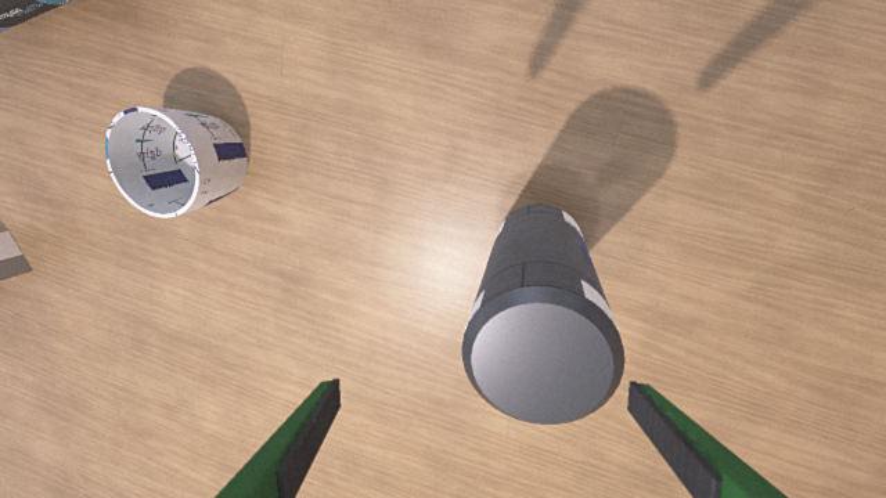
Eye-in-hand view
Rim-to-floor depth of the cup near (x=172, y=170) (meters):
0.045
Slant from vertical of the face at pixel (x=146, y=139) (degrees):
5
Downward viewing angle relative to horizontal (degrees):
68
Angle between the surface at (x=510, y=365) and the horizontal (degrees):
0
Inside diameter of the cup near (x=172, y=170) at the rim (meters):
0.060
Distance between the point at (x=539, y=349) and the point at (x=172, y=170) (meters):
0.282
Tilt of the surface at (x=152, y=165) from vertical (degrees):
6
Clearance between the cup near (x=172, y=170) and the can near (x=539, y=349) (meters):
0.173
